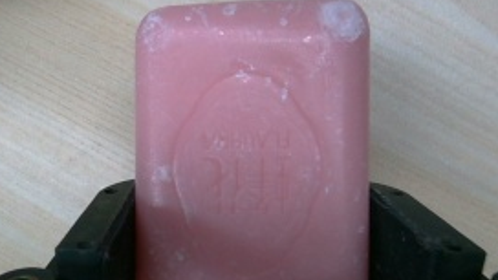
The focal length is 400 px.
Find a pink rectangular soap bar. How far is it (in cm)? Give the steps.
Pixel: (253, 66)
Opposite edges: (138, 172), (367, 172)
Size in pixels = 367 - 138 = 229 px
Physical size: about 4.7 cm
Depth = focal length * physical size / size in pixels = 400 * 4.7 / 229 = 8.2 cm
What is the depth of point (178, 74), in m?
0.080
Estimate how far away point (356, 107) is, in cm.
7.7
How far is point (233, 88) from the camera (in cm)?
7.8
